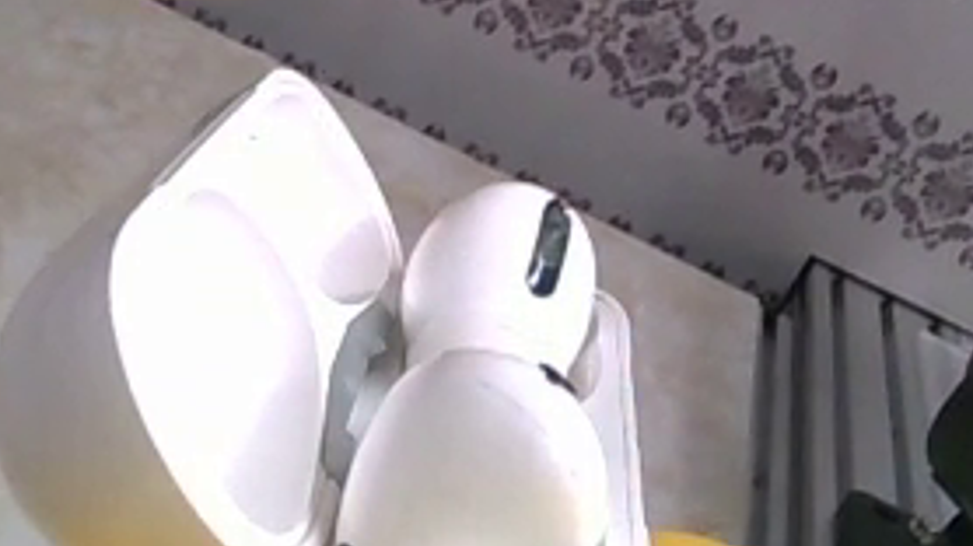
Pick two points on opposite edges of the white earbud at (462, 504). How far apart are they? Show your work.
Real size ≈ 1.5 cm
Endpoints: (345, 488), (602, 525)
Size in pixels = √((602 − 345)² + (525 − 488)²) = 260 px
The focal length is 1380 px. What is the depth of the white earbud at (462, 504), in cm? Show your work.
Distance = focal length × real size / size in pixels = 1380 × 1.5 / 260 = 8.0 cm
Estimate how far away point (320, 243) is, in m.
0.102
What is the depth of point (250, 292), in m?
0.087
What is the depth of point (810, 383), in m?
0.655
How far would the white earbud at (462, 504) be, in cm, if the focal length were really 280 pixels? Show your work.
Distance = focal length × real size / size in pixels = 280 × 1.5 / 260 = 1.6 cm
